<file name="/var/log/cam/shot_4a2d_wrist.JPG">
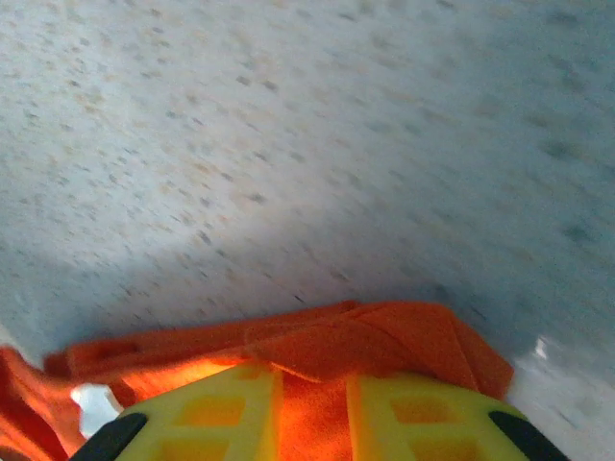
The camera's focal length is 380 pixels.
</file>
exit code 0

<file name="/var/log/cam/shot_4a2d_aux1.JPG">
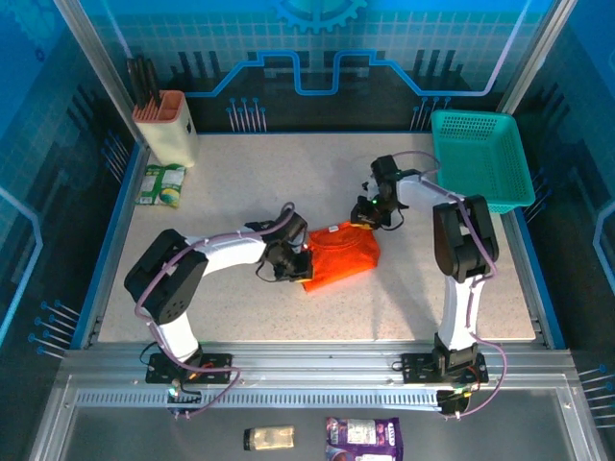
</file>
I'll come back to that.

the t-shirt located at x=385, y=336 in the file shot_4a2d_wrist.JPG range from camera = 8.2 cm.
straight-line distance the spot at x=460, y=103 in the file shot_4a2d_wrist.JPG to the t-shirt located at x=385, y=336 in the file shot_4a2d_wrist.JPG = 5.1 cm.
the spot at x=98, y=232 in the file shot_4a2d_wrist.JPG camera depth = 15.3 cm.
